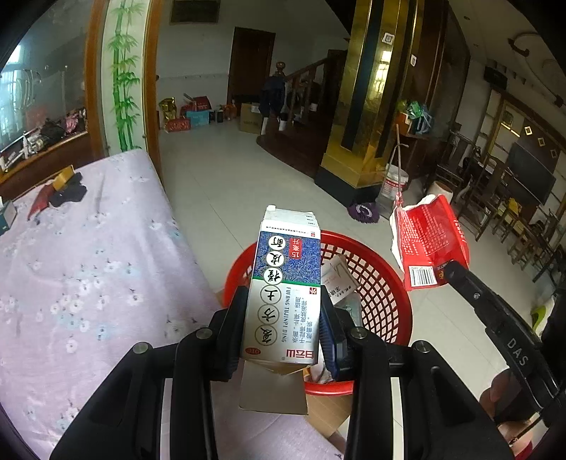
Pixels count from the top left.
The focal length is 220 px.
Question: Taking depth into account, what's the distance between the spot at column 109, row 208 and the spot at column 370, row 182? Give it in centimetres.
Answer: ~196.5cm.

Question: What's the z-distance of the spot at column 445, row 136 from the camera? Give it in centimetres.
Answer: ~288.9cm.

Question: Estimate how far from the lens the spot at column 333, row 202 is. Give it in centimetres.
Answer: ~193.4cm.

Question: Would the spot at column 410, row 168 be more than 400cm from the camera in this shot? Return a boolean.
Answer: False

